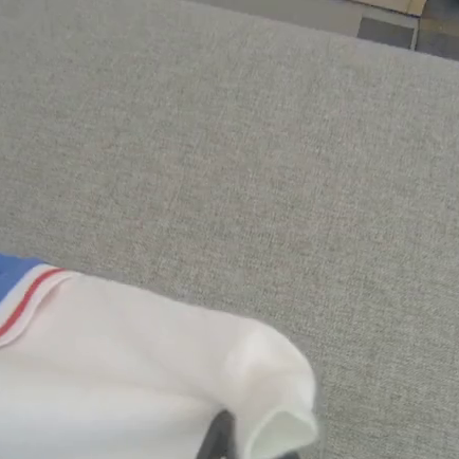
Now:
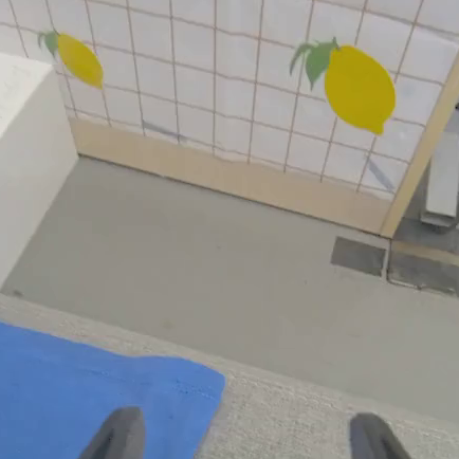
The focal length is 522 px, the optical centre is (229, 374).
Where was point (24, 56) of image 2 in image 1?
out of view
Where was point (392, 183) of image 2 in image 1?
out of view
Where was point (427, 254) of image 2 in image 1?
[458, 32]
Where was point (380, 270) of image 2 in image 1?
[407, 50]
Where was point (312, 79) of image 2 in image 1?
out of view
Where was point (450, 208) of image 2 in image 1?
out of view
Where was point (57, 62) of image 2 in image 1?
out of view
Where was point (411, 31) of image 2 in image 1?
out of view
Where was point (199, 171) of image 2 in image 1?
out of view
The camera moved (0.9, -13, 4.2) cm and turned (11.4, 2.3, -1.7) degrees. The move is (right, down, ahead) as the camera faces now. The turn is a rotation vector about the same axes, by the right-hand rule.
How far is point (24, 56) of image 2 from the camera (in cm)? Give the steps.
In image 1: out of view, so can't triangulate
Estimated depth ≈ 63.8 cm
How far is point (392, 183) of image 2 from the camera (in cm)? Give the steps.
In image 1: out of view, so can't triangulate
Estimated depth ≈ 64.4 cm
